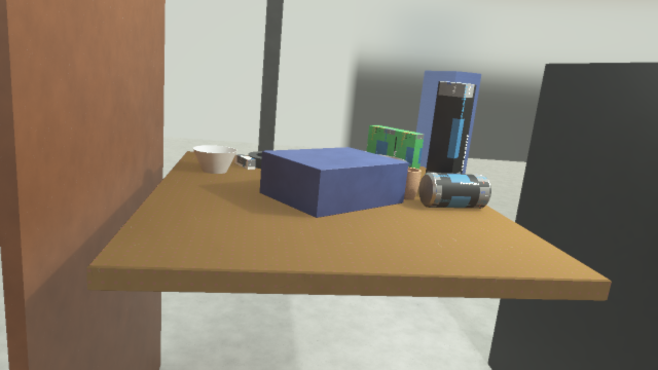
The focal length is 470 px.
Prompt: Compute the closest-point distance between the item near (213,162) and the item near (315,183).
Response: 145 mm

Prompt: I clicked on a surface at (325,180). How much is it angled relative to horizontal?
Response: 90°

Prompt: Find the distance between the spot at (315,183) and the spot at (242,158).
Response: 381 mm

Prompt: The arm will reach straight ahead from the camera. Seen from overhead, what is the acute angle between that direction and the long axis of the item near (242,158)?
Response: 38°

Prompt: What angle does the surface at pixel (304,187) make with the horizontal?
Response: 90°

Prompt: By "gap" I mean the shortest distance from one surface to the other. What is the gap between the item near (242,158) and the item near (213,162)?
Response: 39 mm

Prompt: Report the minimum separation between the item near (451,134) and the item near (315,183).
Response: 83 mm

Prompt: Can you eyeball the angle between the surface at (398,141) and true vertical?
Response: 0°

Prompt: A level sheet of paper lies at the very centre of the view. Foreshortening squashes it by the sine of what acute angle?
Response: 13°

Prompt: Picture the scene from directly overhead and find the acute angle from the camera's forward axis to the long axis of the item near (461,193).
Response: 74°

